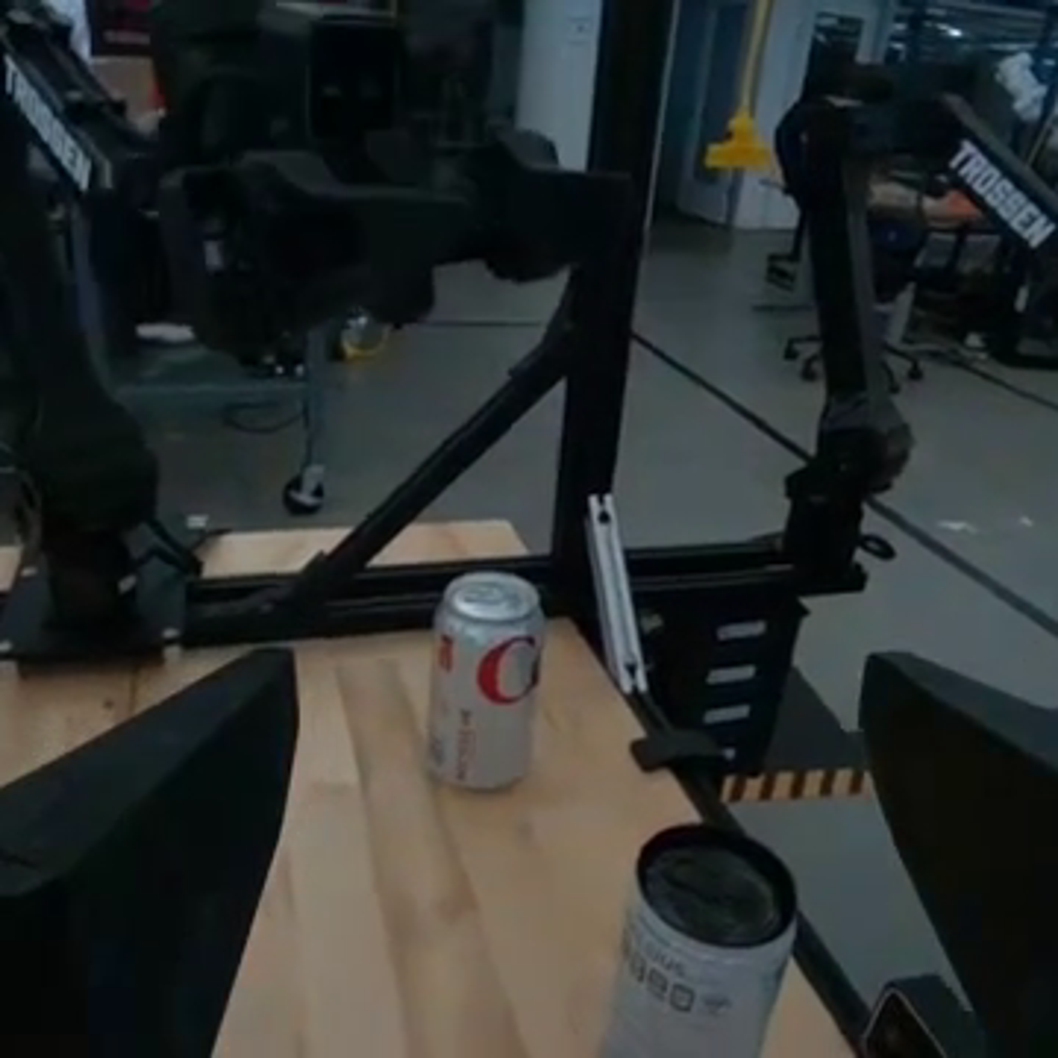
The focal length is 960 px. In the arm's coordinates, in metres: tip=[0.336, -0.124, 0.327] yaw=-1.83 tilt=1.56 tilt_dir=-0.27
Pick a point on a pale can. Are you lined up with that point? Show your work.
Pale can: at (709, 927)
Where the gripper would land, going straight down: below the image
Gap right in the image ≈ 0.066 m
Gap up in the image ≈ 0.145 m
Image right, in the arm's axes = (cos(yaw), sin(yaw)) = (cos(-1.83), sin(-1.83)) = (-0.256, -0.967)
Image up, in the arm's axes = (-sin(yaw), cos(yaw)) = (0.967, -0.256)
Move = gap right × image right + gap up × image up = 0.066 × (-0.256, -0.967) + 0.145 × (0.967, -0.256) = (0.123, -0.101) m
Goal = tip + move = (0.336, -0.124) + (0.123, -0.101) = (0.459, -0.225) m
Length of the move = √(0.123² + (-0.101)²) = 0.159 m
Lined up (within 0.02 m)? 0.159 ≥ 0.02, so no
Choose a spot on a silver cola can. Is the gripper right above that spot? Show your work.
Silver cola can: at (489, 621)
Where the gripper would land, going straight down: below the image
Gap right in the image ≈ -0.011 m
Gap up in the image ≈ 0.387 m
Image right, in the arm's axes = (cos(yaw), sin(yaw)) = (cos(-1.83), sin(-1.83)) = (-0.256, -0.967)
Image up, in the arm's axes = (-sin(yaw), cos(yaw)) = (0.967, -0.256)
Move = gap right × image right + gap up × image up = -0.011 × (-0.256, -0.967) + 0.387 × (0.967, -0.256) = (0.377, -0.088) m
Goal = tip + move = (0.336, -0.124) + (0.377, -0.088) = (0.713, -0.212) m
Length of the move = √(0.377² + (-0.088)²) = 0.387 m
Lined up (within 0.02 m)? 0.387 ≥ 0.02, so no
